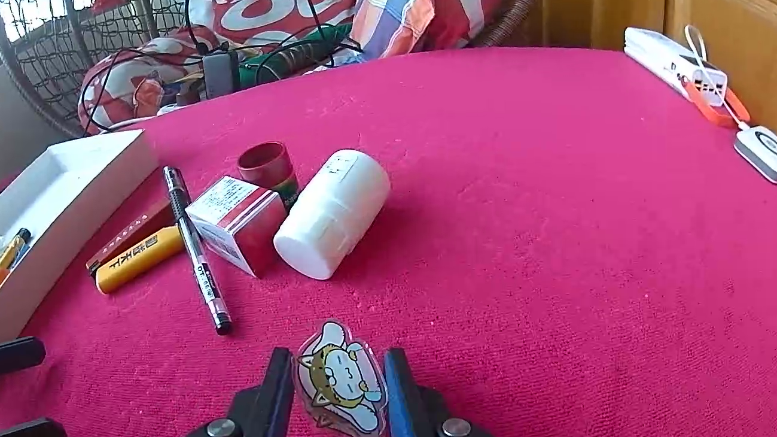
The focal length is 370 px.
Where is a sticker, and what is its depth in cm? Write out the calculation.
Pixel: (340, 382)
Opposite edges: (305, 406), (380, 369)
Size in pixels = √((380 − 305)² + (406 − 369)²) = 84 px
Physical size ≈ 2.8 cm
Depth = focal length × physical size / size in pixels = 370 × 2.8 / 84 = 12.3 cm
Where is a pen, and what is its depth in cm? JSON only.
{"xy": [207, 287], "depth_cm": 17.3}
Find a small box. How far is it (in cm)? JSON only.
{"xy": [237, 217], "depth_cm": 17.0}
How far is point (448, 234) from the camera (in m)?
0.178
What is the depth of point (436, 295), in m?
0.155
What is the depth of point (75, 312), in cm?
20.2
